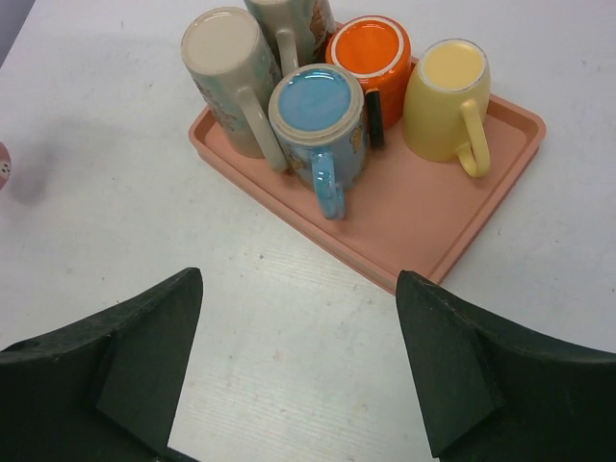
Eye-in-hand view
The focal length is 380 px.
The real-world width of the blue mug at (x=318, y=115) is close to 8.1 cm.
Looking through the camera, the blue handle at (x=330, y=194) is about 33.1 cm away.
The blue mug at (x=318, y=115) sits 32.1 cm from the camera.
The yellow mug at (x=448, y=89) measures 7.3 cm across.
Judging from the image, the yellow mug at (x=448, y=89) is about 11.7 cm long.
